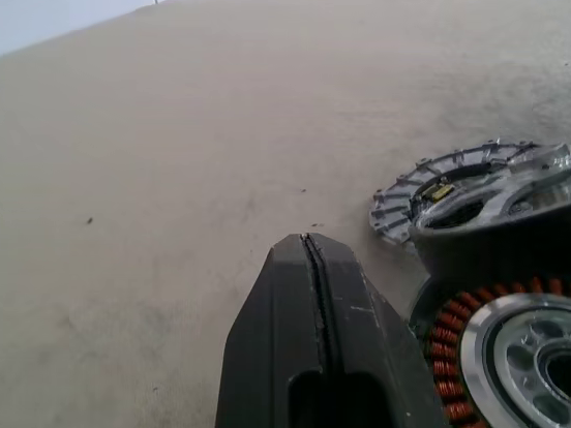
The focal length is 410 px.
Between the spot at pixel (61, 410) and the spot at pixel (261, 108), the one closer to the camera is the spot at pixel (61, 410).
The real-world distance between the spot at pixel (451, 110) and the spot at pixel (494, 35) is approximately 183 mm.
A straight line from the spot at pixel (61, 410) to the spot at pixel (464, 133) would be 250 mm long.
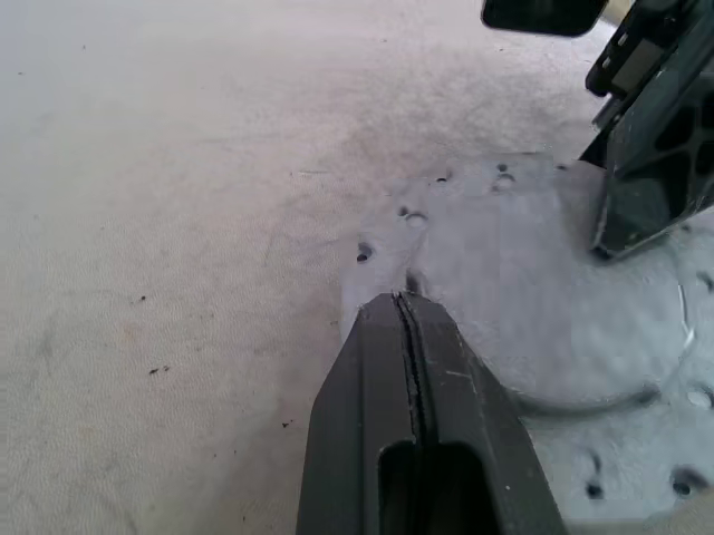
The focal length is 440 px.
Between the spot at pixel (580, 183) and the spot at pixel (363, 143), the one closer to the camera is the spot at pixel (580, 183).
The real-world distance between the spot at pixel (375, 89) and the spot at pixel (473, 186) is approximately 134 mm.
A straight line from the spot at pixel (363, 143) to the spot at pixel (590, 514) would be 165 mm long.
